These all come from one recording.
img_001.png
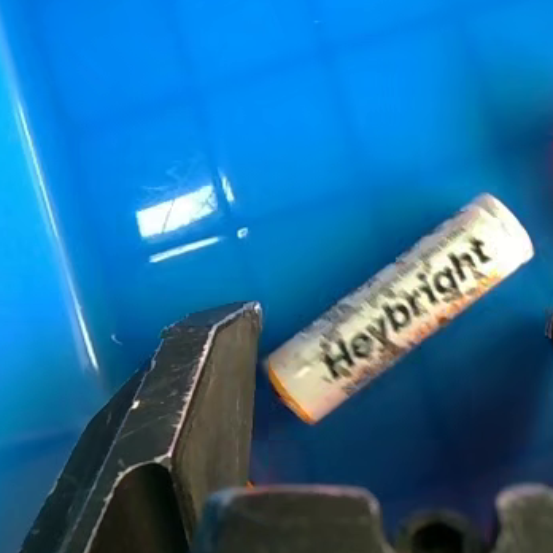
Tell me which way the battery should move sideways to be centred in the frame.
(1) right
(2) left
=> (2) left
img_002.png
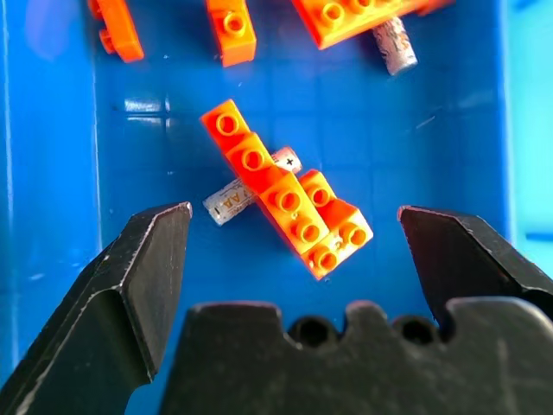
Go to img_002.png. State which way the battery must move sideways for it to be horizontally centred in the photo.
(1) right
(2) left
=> (2) left
